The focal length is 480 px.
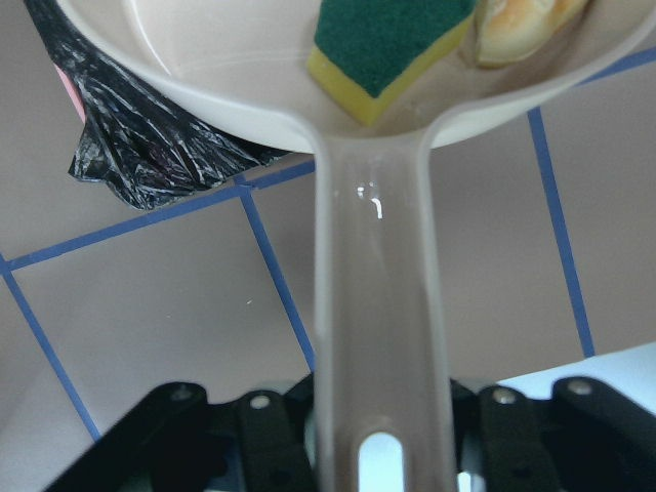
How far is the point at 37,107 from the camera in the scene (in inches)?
15.38

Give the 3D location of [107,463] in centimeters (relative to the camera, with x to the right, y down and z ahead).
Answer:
(-4.1, 3.9, 8.5)

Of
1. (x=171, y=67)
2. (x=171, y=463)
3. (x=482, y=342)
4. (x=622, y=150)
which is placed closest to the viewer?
(x=171, y=463)

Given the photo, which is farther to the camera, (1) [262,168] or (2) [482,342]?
(2) [482,342]

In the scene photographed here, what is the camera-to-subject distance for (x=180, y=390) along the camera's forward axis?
10.8 cm

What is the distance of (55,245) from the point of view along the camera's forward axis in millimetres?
422

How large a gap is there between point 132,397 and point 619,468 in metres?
0.46

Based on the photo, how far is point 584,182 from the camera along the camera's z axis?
1.253ft

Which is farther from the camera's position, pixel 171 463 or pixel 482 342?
pixel 482 342

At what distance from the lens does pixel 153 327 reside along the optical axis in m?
0.44

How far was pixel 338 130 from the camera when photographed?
204mm

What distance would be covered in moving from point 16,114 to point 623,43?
431 millimetres

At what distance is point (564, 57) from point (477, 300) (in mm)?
262

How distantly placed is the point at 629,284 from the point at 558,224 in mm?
83

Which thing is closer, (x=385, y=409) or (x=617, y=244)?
(x=385, y=409)

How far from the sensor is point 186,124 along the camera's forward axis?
0.940 feet

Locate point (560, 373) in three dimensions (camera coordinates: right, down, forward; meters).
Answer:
(0.200, 0.115, 0.427)

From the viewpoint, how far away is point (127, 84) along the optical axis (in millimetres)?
281

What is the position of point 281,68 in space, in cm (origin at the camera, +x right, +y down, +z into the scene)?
(-2.3, -7.5, 20.4)

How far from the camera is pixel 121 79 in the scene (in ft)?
0.92

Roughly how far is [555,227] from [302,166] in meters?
0.21

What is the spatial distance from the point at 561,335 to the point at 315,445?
0.37 metres

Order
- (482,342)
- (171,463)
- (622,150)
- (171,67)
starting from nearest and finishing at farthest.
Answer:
(171,463) → (171,67) → (622,150) → (482,342)
